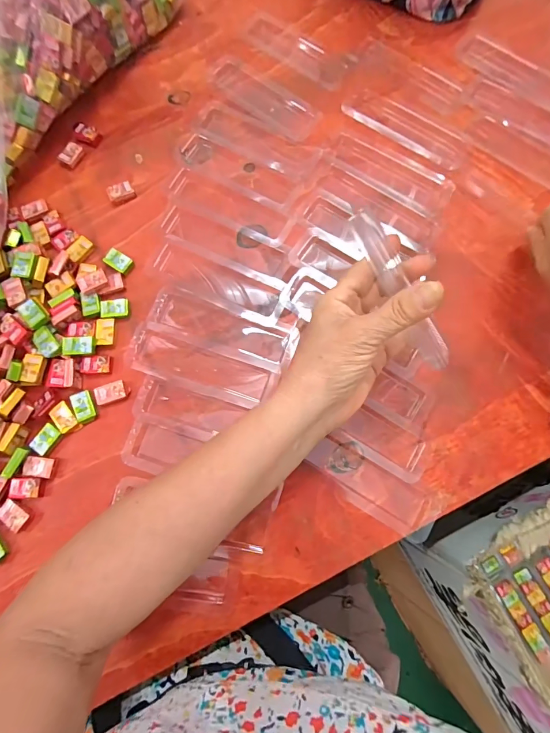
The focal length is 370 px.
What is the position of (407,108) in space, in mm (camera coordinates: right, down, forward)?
(142, -277, 398)

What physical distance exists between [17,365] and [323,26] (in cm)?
48.9

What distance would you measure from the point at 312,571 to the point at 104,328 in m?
0.28

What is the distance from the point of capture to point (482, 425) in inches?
12.93

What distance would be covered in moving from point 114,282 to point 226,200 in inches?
5.42

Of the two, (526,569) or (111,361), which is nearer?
(111,361)

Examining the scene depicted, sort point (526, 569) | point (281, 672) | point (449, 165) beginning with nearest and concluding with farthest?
point (281, 672) → point (449, 165) → point (526, 569)

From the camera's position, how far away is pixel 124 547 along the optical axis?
220 mm

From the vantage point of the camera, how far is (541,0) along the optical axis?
426mm

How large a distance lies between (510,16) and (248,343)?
47.9cm

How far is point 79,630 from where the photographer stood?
0.21m

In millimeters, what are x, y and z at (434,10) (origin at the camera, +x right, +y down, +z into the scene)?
(179, -398, 415)

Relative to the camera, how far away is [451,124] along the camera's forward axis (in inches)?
15.54

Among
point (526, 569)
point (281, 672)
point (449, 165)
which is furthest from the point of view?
point (526, 569)

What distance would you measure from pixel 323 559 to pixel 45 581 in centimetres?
19.8

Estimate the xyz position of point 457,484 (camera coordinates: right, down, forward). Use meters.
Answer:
(0.155, 0.101, 0.316)

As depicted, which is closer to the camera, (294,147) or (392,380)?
(392,380)

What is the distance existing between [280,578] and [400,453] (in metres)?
0.14

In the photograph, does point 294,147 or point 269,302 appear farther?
point 294,147

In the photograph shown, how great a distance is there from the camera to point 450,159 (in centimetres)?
38.3

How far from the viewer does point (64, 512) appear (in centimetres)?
31.7

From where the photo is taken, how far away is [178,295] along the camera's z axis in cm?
35.6

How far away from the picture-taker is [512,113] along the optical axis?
39.5cm
